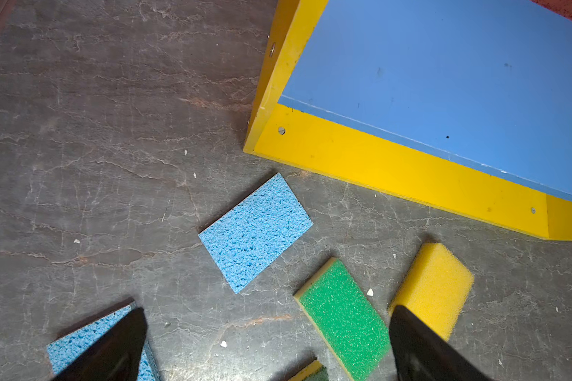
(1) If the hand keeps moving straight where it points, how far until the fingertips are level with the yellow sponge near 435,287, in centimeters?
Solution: Roughly 16.1 centimeters.
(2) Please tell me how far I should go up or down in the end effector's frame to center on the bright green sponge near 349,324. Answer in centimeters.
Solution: It's 18.4 centimeters down in the gripper's frame.
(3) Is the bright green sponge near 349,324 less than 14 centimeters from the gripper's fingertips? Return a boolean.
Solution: false
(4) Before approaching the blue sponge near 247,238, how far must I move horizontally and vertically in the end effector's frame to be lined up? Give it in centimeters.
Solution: To center the blue sponge near 247,238 on the tool axis, the gripper moves 2.4 centimeters to the left and 10.1 centimeters down.
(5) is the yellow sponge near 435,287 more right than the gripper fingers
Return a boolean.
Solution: true
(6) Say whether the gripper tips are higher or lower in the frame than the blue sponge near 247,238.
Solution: The gripper tips are lower in the frame.
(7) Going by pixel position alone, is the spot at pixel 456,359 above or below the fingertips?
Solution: The spot at pixel 456,359 appears below the fingertips in the picture.
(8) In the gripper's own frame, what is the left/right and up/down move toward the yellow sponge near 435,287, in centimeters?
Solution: Go 21.4 centimeters to the right and 17.0 centimeters down.
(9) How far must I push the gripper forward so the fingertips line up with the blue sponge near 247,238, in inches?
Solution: About 6.6 inches.
